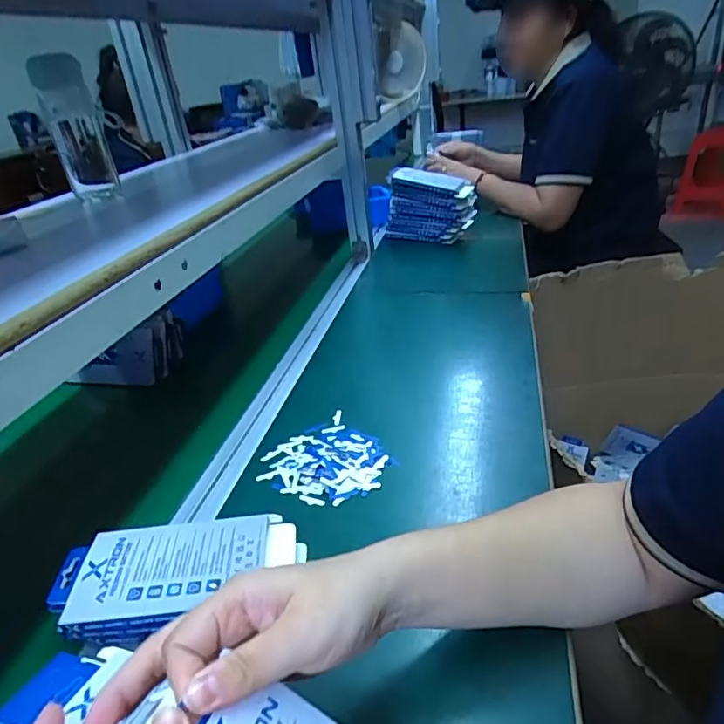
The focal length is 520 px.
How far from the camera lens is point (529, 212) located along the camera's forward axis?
1108 millimetres

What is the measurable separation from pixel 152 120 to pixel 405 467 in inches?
34.83

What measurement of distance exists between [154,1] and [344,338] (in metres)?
0.72

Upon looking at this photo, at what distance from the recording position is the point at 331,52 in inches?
38.88

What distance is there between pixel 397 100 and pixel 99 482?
1.26 meters

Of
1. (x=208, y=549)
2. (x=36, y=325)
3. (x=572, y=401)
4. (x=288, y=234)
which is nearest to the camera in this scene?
(x=36, y=325)

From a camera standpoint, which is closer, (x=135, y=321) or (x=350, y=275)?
(x=135, y=321)

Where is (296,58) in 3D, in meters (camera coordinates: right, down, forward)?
(-0.244, -1.127, 1.925)

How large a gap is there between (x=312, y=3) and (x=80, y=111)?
49.7 centimetres

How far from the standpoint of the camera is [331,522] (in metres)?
0.47

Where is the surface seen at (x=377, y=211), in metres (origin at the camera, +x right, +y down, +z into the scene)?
(0.034, -0.331, 1.143)

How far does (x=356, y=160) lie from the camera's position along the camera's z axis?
1012mm

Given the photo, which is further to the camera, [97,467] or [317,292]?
[317,292]

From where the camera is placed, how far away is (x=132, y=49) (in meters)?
0.94

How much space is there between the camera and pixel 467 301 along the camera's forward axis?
2.685ft

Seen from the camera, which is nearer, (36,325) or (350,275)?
(36,325)

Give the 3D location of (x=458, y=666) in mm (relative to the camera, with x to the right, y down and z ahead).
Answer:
(67, 212, 361)

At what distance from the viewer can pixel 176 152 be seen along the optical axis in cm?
101.5

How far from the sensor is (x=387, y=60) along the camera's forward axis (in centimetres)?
145.5

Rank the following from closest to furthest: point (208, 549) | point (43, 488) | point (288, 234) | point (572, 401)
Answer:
point (208, 549) → point (43, 488) → point (572, 401) → point (288, 234)

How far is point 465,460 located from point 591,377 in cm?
74.5

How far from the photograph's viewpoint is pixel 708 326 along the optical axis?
3.481 ft

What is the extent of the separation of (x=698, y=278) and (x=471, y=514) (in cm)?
82.3
